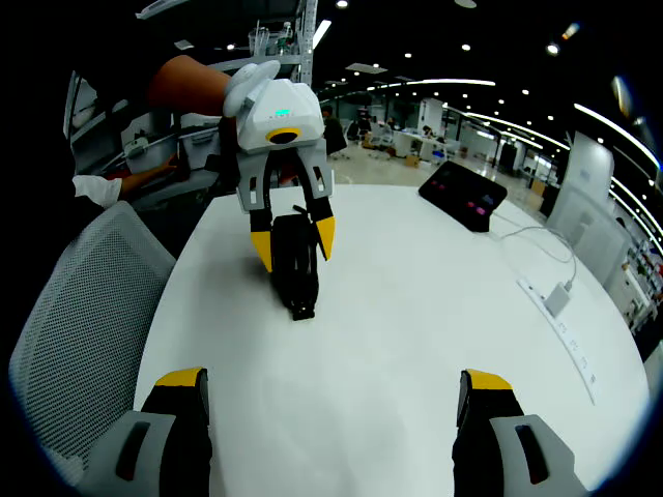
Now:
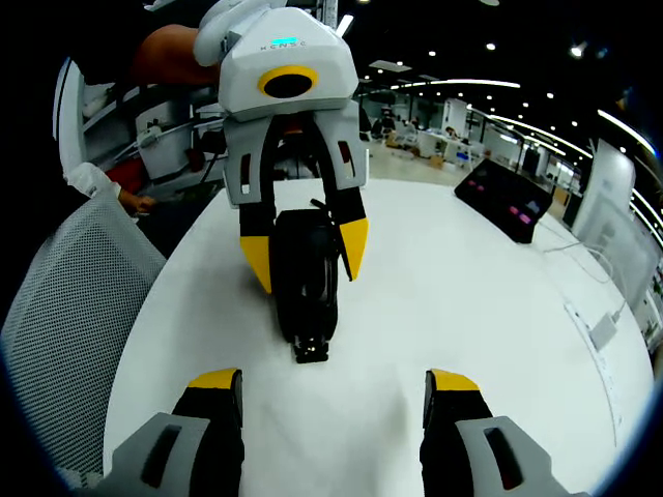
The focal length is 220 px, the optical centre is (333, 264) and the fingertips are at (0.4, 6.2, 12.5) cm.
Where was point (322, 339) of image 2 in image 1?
[309, 301]
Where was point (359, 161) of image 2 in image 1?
[327, 178]
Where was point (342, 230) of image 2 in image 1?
[318, 225]
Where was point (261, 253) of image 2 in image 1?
[265, 243]
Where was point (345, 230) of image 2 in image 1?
[320, 225]
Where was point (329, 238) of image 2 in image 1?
[310, 232]
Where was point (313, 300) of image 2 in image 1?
[302, 274]
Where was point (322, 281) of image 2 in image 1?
[307, 260]
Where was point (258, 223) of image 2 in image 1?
[261, 222]
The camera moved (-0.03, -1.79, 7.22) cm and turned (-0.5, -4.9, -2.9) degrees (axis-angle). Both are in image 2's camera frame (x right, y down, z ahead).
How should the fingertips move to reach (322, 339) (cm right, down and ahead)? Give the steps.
Same point in image 1: (309, 301)
Lens distortion: small
With the camera's turn undone = (309, 301) rotated by (0.5, 4.9, 2.9) degrees = (326, 298)
Parallax in y = 298 - 339 = -41 px
Pixels from centre = 298 - 264 = 34 px
Depth = (focal length × move down - pixels from centre × move ahead) / parallax = (220 × (-1.79) - 34 × 7.22) / (-41) = (-393.8 - 245.48) / (-41) = -639.28 / (-41) = 15.6 cm
Right of the camera ≈ -0.8 cm
Down from the camera ≈ 5.6 cm
From the fingertips = (right, down, depth) - fingertips = (-0.8, 5.6, 15.6) - (0.4, 6.2, 12.5) = (-1.2, -0.6, 3.1) cm
Is that point where the fingertips would close? no
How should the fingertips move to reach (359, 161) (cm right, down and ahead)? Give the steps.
Same point in image 1: (327, 178)
Lens distortion: too large to triangulate
Estimated depth ≈ 13.6 cm
Right of the camera ≈ 1.8 cm
Down from the camera ≈ -7.0 cm
From the fingertips = (right, down, depth) - fingertips = (1.8, -7.0, 13.6) - (0.4, 6.2, 12.5) = (1.4, -13.2, 1.1) cm
Is that point where the fingertips would close? no
